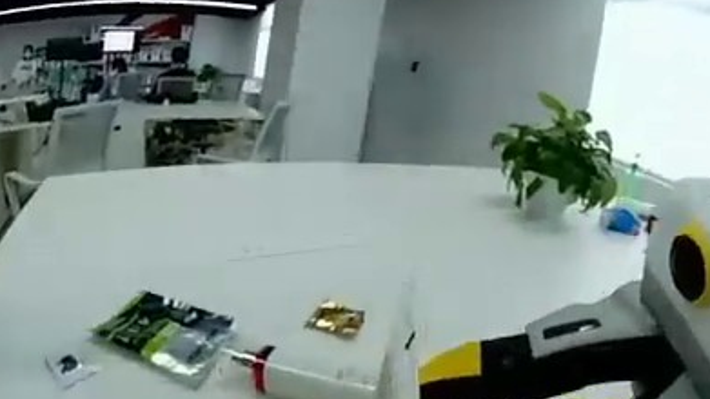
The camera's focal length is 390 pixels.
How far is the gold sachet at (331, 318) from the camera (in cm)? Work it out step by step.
True size: about 6.4 cm
Opposite edges: (314, 313), (362, 327)
Apparent size = sqrt((362 - 314)^2 + (327 - 313)^2) = 50 px
Distance from the camera = focal length * true size / apparent size = 390 * 6.4 / 50 = 49.9 cm
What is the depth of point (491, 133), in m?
2.953
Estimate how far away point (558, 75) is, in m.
2.407
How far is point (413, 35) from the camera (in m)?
3.553
